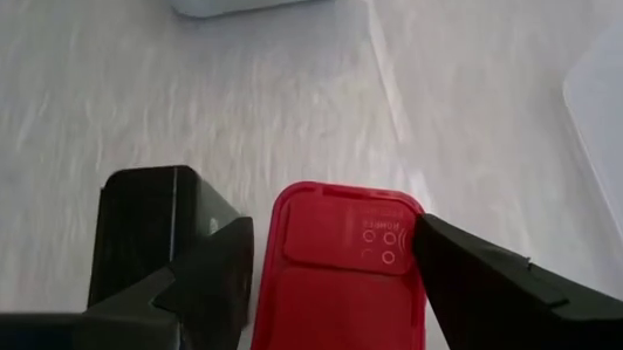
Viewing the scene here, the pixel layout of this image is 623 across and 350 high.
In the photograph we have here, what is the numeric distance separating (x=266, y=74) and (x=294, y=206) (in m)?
0.136

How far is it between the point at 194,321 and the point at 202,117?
175mm

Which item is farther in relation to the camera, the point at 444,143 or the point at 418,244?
the point at 444,143

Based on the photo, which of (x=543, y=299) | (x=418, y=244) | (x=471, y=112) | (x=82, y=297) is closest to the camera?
(x=543, y=299)

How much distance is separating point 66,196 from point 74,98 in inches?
2.54

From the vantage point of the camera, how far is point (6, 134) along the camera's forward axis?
226mm

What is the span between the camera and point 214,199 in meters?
0.141

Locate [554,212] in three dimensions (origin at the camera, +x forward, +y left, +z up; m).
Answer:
(0.194, -0.123, -0.019)

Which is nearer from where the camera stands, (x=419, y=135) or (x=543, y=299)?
(x=543, y=299)

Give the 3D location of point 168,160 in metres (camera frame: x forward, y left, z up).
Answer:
(0.214, 0.082, 0.008)

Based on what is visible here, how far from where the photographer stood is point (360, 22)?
9.39 inches

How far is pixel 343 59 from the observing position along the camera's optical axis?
0.230m

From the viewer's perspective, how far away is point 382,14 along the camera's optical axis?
0.786 feet

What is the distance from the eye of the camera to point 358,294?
0.108 meters

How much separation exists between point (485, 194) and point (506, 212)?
0.52 inches

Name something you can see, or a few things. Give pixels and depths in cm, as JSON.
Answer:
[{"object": "red tin", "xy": [341, 285], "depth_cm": 10.9}, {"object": "dark tin", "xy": [151, 232], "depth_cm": 11.3}]

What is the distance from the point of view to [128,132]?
22.2 cm

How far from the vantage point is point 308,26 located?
9.44 inches
